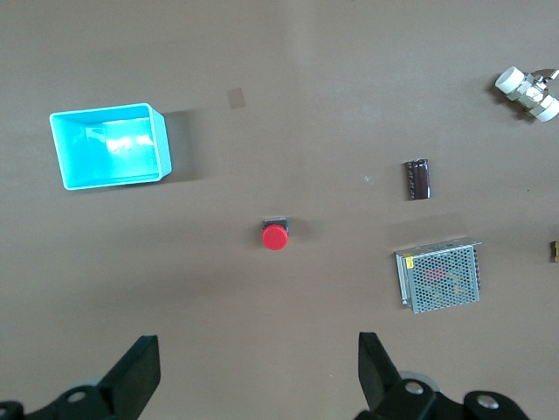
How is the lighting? The scene is evenly lit overall, with soft shadows beside the objects and a bright glare inside the bin.
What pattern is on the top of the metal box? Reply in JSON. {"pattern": "grid of small holes"}
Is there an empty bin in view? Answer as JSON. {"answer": "yes"}
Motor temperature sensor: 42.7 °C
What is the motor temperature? 42.7 °C
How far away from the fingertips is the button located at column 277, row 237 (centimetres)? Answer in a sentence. Distance is 33.2 cm.
